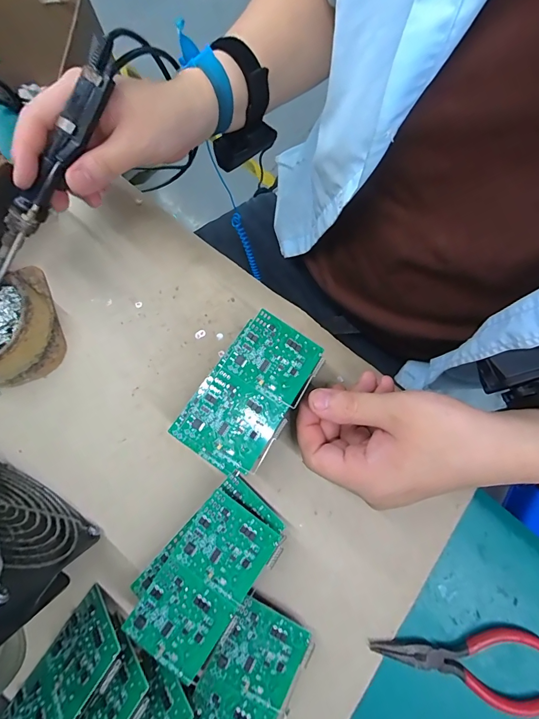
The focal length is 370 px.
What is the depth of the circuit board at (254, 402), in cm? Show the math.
Endpoints: (298, 331), (205, 460)
True span ≈ 11.5 cm
Span in pixels = √((298 - 205)² + (460 - 331)²) = 159 px
Depth = focal length · true span / span in pixels = 370 · 11.5 / 159 = 26.8 cm
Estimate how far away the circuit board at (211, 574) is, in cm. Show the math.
Endpoints: (248, 510), (148, 653)
True span ≈ 11.6 cm
Span in pixels = √((248 - 148)² + (653 - 510)²) = 174 px
Depth = focal length · true span / span in pixels = 370 · 11.6 / 174 = 24.7 cm
